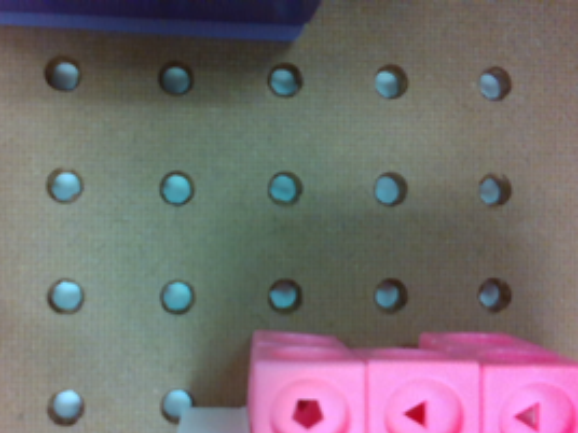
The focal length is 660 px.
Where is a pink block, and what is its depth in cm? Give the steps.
Location: (423, 393)
Edge pixels: (369, 411), (477, 411)
Apparent size = 477 - 369 = 108 px
True size ≈ 2.0 cm
Depth = focal length × true size / apparent size = 660 × 2.0 / 108 = 12.2 cm
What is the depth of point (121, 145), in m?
0.152
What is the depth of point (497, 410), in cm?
12.2
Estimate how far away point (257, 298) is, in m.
0.155
